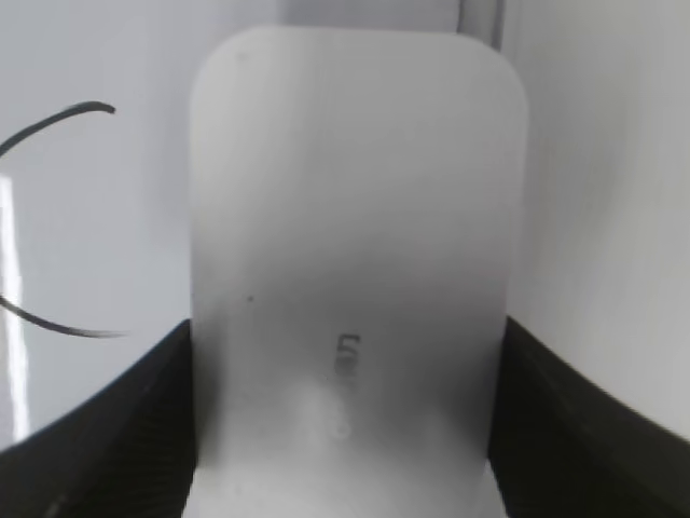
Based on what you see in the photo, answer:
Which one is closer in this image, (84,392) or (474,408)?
(474,408)

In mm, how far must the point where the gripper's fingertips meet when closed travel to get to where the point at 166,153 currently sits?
100

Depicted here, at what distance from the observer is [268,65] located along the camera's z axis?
9.3 cm

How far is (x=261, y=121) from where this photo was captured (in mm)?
94

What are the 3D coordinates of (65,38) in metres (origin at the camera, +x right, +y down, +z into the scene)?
(-0.092, -0.066, 0.175)

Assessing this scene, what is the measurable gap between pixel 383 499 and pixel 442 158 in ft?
0.225

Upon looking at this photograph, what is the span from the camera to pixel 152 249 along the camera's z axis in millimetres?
185

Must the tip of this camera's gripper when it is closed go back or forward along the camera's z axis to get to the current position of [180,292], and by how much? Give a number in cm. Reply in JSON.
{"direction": "forward", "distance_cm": 6.6}

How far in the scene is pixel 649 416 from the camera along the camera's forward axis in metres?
0.198

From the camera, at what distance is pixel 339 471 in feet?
0.345

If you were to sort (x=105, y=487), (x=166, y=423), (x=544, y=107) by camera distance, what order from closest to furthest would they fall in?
(x=105, y=487), (x=166, y=423), (x=544, y=107)

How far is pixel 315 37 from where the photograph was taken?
0.093 m

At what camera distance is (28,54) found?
0.176m

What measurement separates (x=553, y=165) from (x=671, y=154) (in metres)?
0.039

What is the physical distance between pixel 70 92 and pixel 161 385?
0.131m

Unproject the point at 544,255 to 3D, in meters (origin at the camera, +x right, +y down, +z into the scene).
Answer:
(0.070, 0.006, 0.188)

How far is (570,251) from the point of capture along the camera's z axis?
18.8 cm

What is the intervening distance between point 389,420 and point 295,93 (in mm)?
64

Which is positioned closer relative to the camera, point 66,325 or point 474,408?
point 474,408

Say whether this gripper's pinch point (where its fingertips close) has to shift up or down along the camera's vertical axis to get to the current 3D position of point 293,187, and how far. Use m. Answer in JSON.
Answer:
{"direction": "up", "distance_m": 0.035}

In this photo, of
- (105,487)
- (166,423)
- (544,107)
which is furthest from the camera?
(544,107)

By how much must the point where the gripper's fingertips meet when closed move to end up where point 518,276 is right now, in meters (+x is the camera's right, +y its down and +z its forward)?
(0.062, -0.012, 0.069)

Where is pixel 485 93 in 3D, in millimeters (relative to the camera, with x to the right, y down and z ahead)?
(24, -26, 94)

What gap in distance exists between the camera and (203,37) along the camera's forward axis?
0.570ft

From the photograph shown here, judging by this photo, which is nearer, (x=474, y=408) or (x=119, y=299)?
(x=474, y=408)

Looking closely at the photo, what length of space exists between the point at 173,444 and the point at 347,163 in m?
0.058

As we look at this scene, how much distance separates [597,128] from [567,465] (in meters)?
0.136
